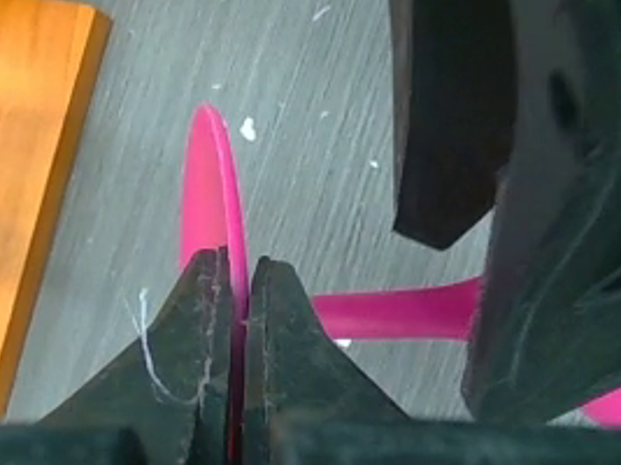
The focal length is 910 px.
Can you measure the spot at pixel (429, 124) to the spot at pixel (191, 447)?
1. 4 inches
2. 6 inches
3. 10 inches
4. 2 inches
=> 1
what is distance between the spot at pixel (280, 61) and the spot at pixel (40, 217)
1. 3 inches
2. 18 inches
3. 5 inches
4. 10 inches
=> 3
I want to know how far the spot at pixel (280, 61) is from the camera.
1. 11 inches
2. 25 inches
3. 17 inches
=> 3
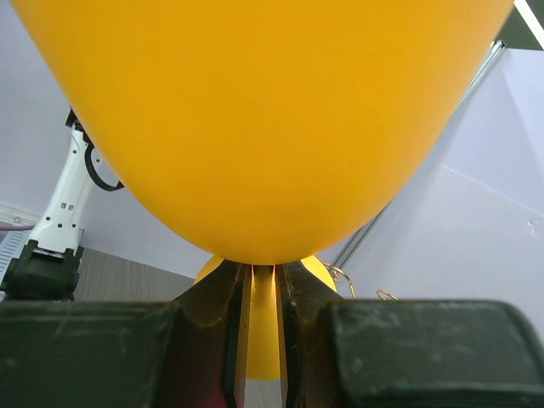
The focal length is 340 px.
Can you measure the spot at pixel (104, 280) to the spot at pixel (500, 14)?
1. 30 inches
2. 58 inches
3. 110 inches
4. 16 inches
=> 1
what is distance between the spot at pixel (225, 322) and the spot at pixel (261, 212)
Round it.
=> 1 inch
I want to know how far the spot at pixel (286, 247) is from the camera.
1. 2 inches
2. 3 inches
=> 2
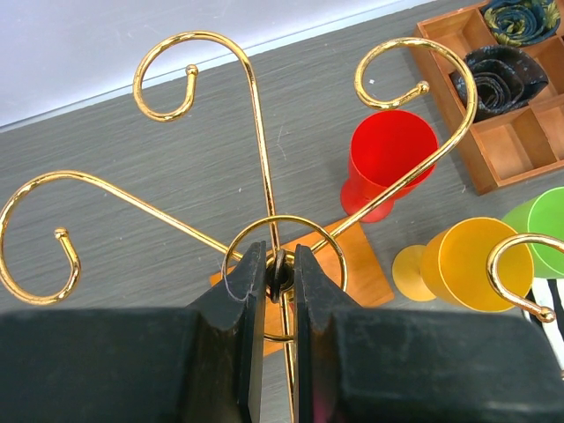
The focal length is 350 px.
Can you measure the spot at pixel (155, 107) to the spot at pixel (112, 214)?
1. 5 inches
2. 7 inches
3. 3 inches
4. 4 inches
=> 2
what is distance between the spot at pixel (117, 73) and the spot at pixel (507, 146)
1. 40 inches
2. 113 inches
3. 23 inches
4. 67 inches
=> 3
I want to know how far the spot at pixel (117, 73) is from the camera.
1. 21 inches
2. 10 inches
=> 1
